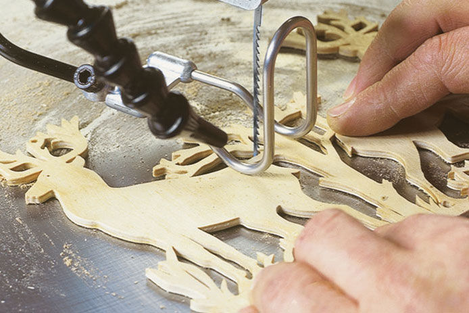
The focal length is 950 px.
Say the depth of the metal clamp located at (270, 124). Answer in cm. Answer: 32.7 cm
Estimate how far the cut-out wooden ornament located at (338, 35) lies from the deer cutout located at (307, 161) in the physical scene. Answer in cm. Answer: 11.2 cm
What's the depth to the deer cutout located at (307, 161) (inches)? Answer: 13.8 in
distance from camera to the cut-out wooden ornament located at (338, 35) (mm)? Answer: 444 mm
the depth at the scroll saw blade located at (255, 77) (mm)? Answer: 341 mm
